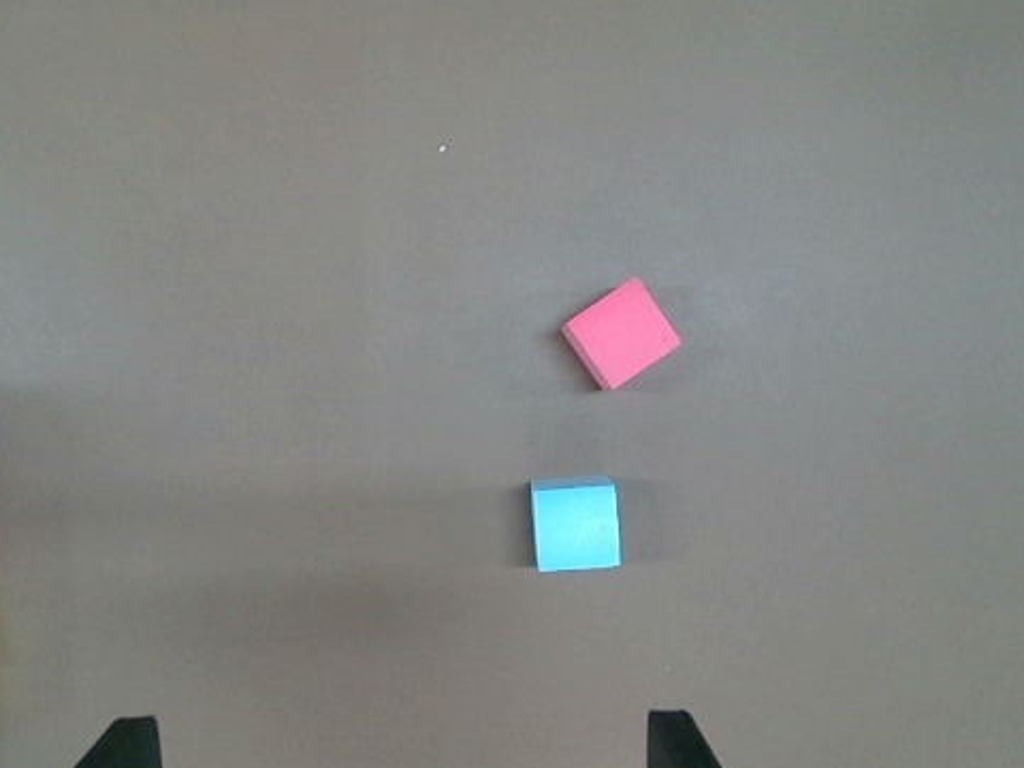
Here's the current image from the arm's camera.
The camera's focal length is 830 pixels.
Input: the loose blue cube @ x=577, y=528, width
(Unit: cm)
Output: Around 6.3 cm.
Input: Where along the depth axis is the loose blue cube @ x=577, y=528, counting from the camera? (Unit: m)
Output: Around 0.597 m.
